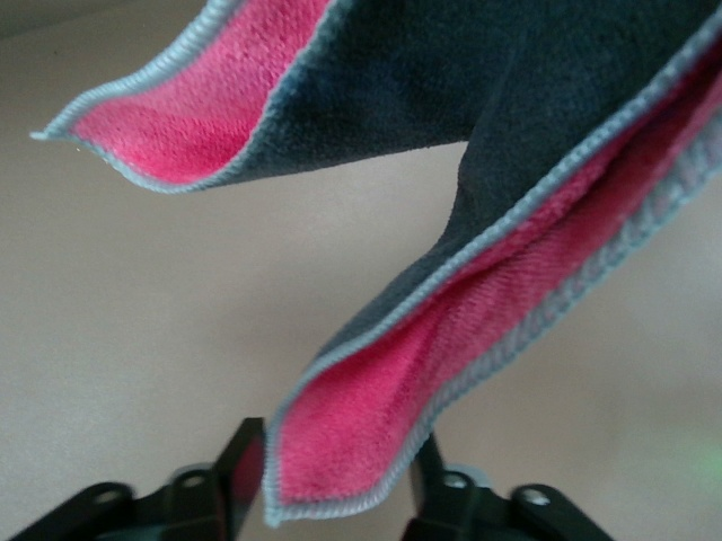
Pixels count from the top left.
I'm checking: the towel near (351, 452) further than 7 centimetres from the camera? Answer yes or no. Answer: yes
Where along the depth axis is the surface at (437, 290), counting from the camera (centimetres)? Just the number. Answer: 12.4
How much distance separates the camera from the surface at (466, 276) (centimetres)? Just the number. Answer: 12.3
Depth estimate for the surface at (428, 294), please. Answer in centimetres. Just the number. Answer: 12.4
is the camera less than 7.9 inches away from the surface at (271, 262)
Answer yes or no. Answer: no
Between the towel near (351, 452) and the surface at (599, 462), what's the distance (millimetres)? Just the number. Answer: 430
